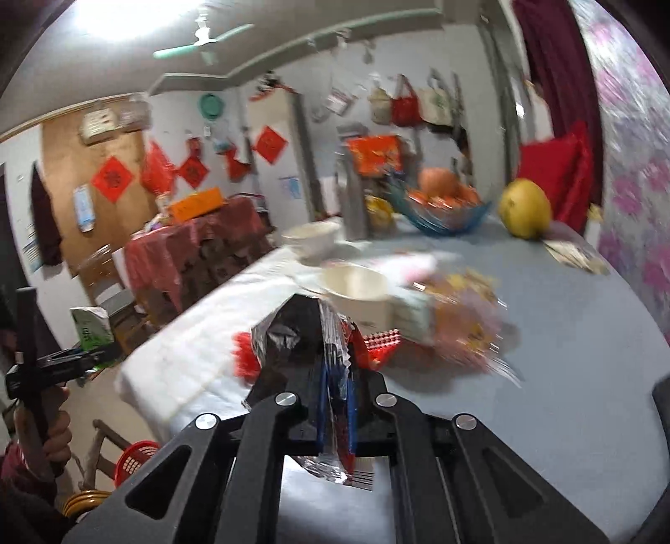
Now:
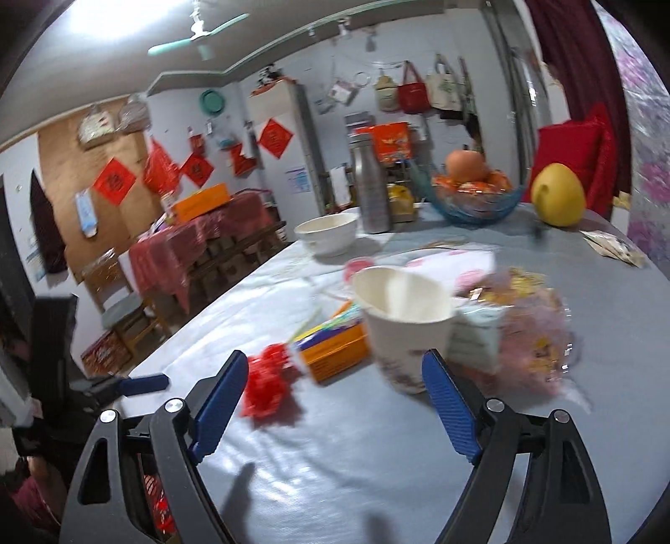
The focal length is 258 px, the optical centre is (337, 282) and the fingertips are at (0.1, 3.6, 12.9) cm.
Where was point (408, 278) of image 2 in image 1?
[363, 271]
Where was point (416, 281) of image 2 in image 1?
[368, 274]
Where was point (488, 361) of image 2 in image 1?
[421, 335]
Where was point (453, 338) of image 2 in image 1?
[394, 316]
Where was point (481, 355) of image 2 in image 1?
[415, 330]
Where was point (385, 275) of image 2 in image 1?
[346, 270]
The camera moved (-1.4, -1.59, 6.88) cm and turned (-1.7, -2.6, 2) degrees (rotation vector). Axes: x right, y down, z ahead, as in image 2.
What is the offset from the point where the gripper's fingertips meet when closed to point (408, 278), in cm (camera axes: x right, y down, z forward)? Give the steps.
In image 1: (363, 271)
Lens distortion: small
Without the rotation = (363, 271) rotated by (1.7, 2.6, -2) degrees = (374, 262)
Parallax in x = 374 - 408 = -34 px
Pixels from centre = 374 - 337 = 37 px
Depth = (focal length · move right - pixels from centre · move ahead) / parallax = (258 · (-1.4) - 37 · 6.88) / (-34) = (-361.2 - 254.56) / (-34) = -615.76 / (-34) = 18.1 cm
Right of the camera = (x - centre x) · depth / focal length = (408 - 337) · 18.1 / 258 = 5.0 cm
Down from the camera = (y - centre y) · depth / focal length = (278 - 282) · 18.1 / 258 = -0.3 cm
Offset = (right, down, depth) - fingertips = (5.0, -0.3, 18.1) - (0.1, 3.6, 12.9) = (4.9, -3.9, 5.2) cm
Is that point where the fingertips would close? no
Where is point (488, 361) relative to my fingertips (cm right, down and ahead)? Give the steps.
In image 1: (421, 335)
Lens distortion: too large to triangulate
Depth ≈ 13.3 cm
Right of the camera ≈ 9.3 cm
Down from the camera ≈ 4.9 cm
Offset = (right, down, depth) - fingertips = (9.3, 4.9, 13.3) - (0.1, 3.6, 12.9) = (9.2, 1.3, 0.4) cm
Is that point where the fingertips would close? no
